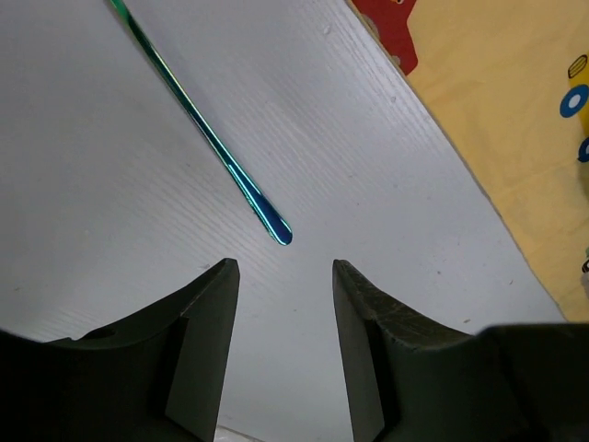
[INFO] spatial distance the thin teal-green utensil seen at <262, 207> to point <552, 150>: 184 millimetres
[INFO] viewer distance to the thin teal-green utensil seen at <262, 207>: 199 millimetres
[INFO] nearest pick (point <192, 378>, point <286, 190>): point <192, 378>
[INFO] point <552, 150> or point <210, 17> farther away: point <552, 150>
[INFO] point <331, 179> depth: 200 millimetres
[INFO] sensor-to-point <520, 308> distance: 304 millimetres
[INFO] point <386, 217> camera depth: 222 millimetres
